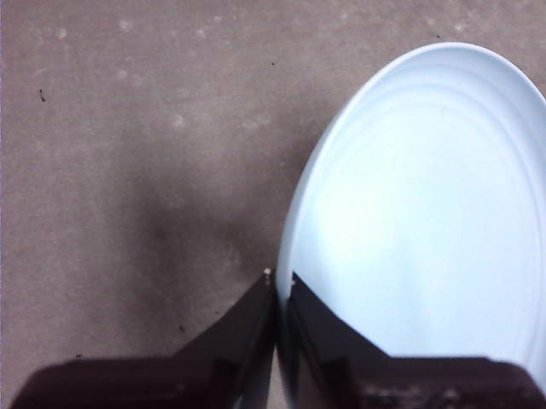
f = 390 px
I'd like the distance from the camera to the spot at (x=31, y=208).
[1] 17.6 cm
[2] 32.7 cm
[2] 32.7 cm
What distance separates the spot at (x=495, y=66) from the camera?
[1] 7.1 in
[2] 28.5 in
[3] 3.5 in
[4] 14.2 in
[1] 7.1 in
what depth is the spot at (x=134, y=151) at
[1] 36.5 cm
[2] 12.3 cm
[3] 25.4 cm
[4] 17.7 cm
[1] 36.5 cm
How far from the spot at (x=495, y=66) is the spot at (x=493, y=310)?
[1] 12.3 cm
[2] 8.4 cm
[1] 12.3 cm
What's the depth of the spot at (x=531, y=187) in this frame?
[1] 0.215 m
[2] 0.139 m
[1] 0.215 m
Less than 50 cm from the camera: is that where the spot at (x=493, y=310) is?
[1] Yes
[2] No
[1] Yes
